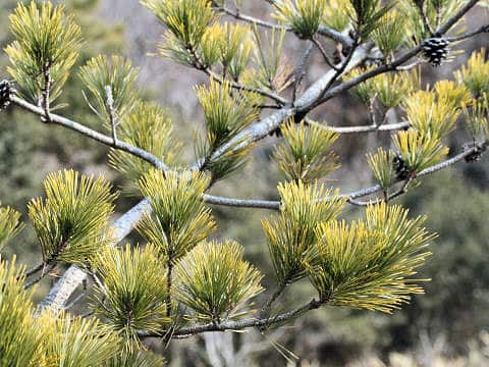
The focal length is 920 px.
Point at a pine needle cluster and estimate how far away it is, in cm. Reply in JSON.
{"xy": [369, 259], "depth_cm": 123.9}
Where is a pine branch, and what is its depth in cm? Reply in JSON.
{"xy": [242, 323], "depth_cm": 129.1}
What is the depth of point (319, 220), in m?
1.275
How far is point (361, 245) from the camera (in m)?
1.230
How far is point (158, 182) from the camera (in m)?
1.275
